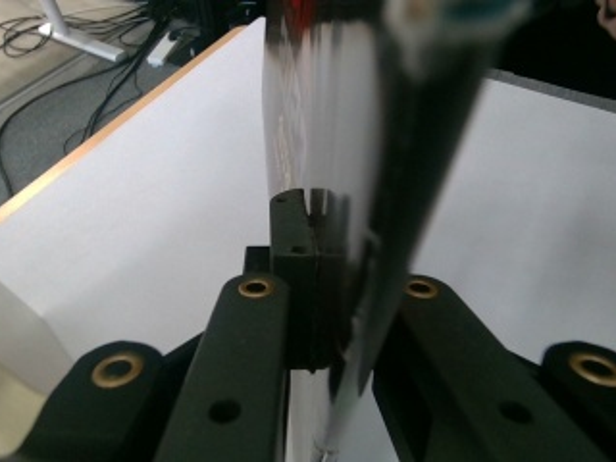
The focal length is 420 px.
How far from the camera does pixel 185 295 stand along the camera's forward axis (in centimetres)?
32.2

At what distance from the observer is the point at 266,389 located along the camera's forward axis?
54 mm

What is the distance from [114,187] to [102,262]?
8.6 centimetres

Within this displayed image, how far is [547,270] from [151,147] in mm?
380

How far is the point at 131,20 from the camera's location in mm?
1898

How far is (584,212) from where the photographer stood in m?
0.37

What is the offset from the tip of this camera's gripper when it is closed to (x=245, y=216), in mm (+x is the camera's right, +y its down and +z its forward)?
(-60, -15, 257)

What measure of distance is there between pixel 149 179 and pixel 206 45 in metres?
1.48

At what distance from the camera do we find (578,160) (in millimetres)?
407

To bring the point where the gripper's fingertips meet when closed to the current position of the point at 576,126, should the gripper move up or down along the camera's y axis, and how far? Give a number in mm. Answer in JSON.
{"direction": "up", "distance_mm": 109}

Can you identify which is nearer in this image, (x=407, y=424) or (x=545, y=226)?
(x=407, y=424)

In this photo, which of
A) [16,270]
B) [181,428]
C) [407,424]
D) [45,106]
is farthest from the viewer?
[45,106]

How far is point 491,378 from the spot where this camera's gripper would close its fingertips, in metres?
0.06

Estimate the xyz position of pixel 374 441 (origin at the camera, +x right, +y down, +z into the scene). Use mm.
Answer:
(41, 130, 259)

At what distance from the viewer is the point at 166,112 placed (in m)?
0.46

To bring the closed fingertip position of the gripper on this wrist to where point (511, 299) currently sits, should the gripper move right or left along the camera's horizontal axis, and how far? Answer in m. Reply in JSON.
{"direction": "right", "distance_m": 0.148}

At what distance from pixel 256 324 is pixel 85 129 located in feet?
5.38

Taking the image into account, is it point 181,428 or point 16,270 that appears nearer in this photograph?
point 181,428

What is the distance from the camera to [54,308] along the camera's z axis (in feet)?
1.03

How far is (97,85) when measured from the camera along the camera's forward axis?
1.62 m

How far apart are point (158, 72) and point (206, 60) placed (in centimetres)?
131.4

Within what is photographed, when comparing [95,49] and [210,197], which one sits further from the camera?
[95,49]

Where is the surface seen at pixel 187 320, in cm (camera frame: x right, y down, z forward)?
(-9.1, 6.7, 31.0)

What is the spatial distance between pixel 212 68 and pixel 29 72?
1.64 metres

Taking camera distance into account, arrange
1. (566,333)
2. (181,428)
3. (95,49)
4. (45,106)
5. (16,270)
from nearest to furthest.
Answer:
(181,428) → (566,333) → (16,270) → (45,106) → (95,49)

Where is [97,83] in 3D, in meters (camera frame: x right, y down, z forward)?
(-0.844, -0.589, 1.622)

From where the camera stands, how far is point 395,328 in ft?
0.24
